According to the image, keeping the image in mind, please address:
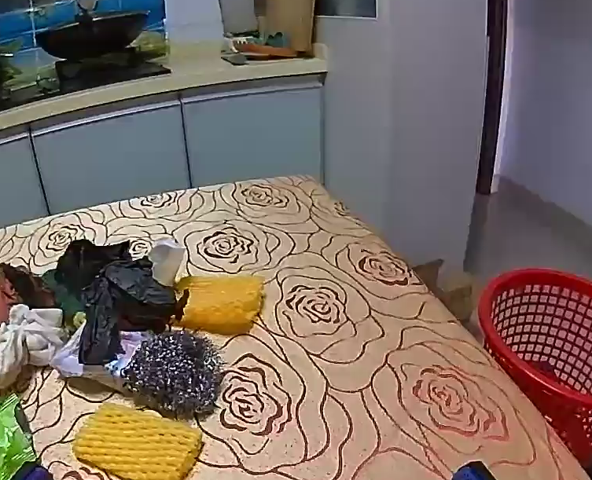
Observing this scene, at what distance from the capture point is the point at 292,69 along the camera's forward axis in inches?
47.50

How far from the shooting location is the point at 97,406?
12.26 inches

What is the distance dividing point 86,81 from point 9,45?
48.1 centimetres

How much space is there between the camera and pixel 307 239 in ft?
1.756

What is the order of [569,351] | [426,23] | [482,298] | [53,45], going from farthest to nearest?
[53,45] > [426,23] > [569,351] > [482,298]

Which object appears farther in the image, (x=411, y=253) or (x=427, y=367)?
(x=411, y=253)

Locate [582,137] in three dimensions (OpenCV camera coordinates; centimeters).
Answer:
(134.6, -54.2, 198.1)

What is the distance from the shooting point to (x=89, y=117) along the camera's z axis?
103.5 centimetres

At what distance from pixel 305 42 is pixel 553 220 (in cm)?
165.6

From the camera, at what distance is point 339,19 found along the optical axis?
3.666ft

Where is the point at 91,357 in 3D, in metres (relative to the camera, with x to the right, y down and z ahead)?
(-0.141, 0.078, 0.306)

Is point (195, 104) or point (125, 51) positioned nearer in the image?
point (195, 104)

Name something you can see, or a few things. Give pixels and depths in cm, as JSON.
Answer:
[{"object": "steel scourer", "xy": [171, 374], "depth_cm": 30.0}, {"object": "kitchen counter", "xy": [108, 95], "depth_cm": 103.8}, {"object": "white rag", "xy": [18, 346], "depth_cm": 31.8}, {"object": "black plastic bag", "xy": [108, 291], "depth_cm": 33.1}]

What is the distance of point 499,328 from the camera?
491 mm

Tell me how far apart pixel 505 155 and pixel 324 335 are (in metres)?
2.446

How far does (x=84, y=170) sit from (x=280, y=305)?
2.776ft

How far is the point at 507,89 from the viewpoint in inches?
91.08

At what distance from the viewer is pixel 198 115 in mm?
1152
